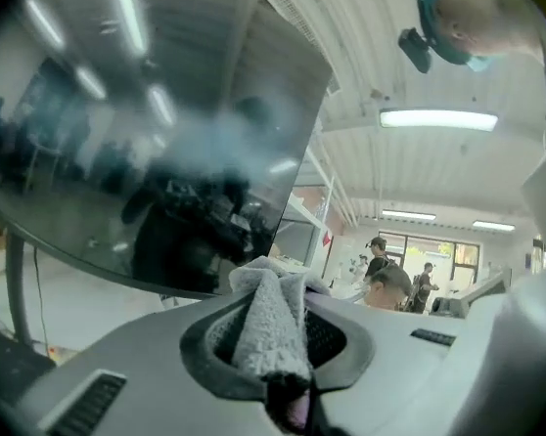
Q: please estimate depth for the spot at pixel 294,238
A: 64.7 inches.
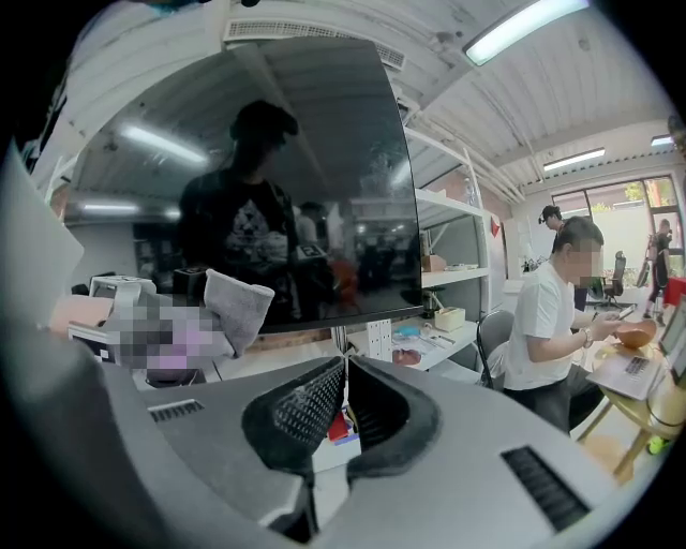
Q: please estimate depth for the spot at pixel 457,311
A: 42.1 inches.
